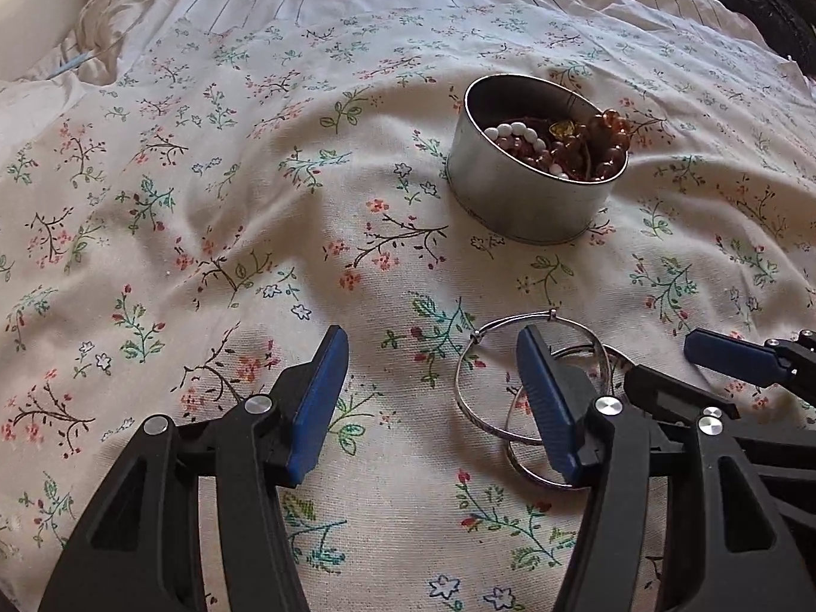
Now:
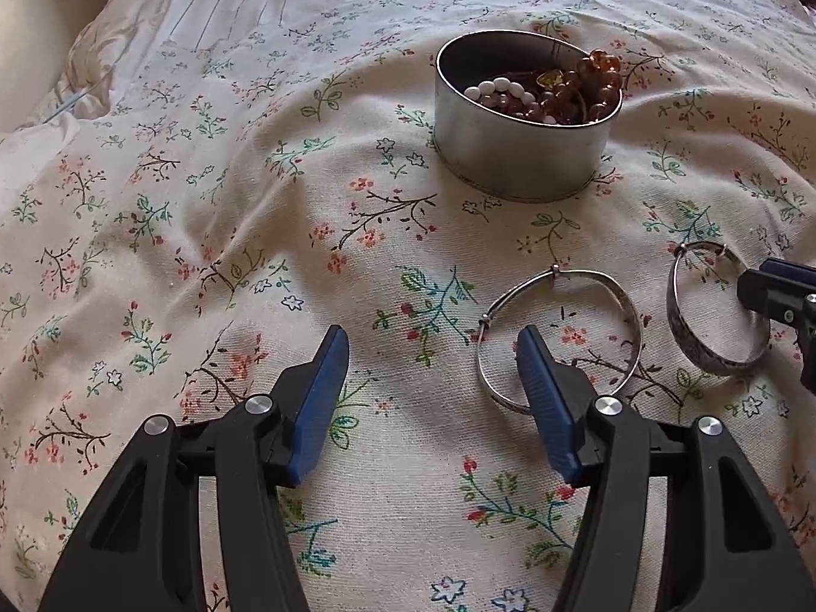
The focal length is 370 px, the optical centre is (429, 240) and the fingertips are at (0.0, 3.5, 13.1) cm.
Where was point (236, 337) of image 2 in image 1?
[246, 340]
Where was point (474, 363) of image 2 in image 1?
[474, 387]
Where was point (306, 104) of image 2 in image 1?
[325, 115]
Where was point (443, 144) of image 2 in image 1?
[455, 177]
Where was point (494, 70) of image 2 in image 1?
[512, 113]
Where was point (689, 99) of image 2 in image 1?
[685, 164]
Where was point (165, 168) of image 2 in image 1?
[172, 152]
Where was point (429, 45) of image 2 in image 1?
[451, 76]
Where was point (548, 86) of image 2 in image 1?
[559, 135]
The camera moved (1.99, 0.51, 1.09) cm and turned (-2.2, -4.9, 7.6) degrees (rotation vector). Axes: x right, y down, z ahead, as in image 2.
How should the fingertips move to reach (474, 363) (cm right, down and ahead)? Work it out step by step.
In image 1: (474, 387)
Lens distortion: small
Without the rotation = (474, 387) rotated by (2.2, 4.9, -7.6) degrees = (524, 364)
Shift in x = 524 - 474 = 50 px
Pixels from centre = 524 - 429 = 95 px
Depth = (focal length × move right - pixels from centre × move ahead) / shift = (370 × 1.99 - 95 × 1.09) / 50 = (736.3 - 103.55) / 50 = 632.75 / 50 = 12.7 cm
Right of the camera ≈ 1.6 cm
Down from the camera ≈ 4.4 cm
From the fingertips = (right, down, depth) - fingertips = (1.6, 4.4, 12.7) - (0.0, 3.5, 13.1) = (1.6, 0.9, -0.4) cm
Would closing now pinch that exact spot? yes
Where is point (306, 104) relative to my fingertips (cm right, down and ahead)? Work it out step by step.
In image 1: (325, 115)
Lens distortion: too large to triangulate
Depth by eye ≈ 21.9 cm
Right of the camera ≈ -8.0 cm
Down from the camera ≈ -8.8 cm
From the fingertips = (right, down, depth) - fingertips = (-8.0, -8.8, 21.9) - (0.0, 3.5, 13.1) = (-8.0, -12.3, 8.8) cm
Would closing now pinch that exact spot? no
